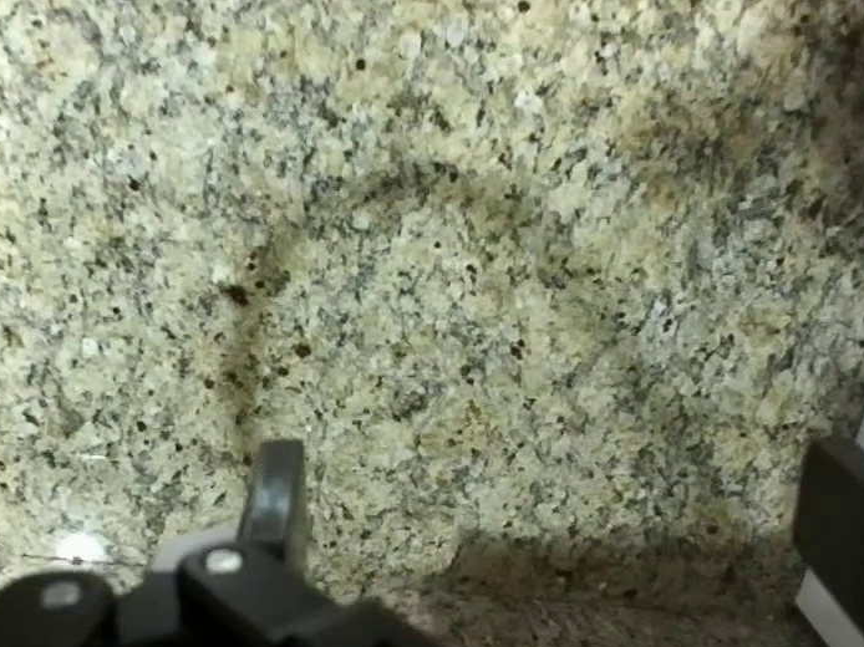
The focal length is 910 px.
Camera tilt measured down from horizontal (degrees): 71
